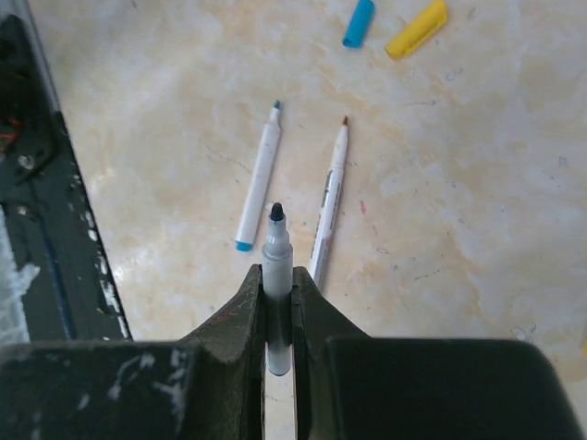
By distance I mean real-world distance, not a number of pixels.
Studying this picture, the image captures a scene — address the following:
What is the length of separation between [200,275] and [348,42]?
0.658ft

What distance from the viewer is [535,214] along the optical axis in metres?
0.197

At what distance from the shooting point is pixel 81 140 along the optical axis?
0.358 meters

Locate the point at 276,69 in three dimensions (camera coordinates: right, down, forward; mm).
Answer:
(-13, -113, 273)

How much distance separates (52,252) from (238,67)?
0.838ft

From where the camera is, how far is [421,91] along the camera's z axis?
0.228m

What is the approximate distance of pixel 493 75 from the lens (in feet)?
0.696

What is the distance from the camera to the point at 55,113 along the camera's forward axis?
37.6 centimetres

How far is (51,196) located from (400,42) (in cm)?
35.1

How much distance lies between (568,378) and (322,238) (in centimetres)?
15.0

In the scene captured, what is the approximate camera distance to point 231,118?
0.937 ft

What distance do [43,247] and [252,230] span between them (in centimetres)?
24.0

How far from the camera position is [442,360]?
33 mm

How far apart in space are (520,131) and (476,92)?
0.034m

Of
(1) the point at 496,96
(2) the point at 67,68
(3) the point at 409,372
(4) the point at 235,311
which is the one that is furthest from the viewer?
(2) the point at 67,68

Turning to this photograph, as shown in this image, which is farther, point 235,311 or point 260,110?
point 260,110

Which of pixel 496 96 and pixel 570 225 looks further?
pixel 496 96

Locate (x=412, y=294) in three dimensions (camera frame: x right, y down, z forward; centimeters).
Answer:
(7.2, 4.5, 21.8)

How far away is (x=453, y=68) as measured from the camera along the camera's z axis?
0.727 ft

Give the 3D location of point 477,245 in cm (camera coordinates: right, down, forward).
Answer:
(10.6, 1.5, 20.7)

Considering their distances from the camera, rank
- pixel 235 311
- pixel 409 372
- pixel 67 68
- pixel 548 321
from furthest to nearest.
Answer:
pixel 67 68
pixel 548 321
pixel 235 311
pixel 409 372

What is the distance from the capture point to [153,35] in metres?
0.331

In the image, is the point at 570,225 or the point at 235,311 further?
the point at 570,225
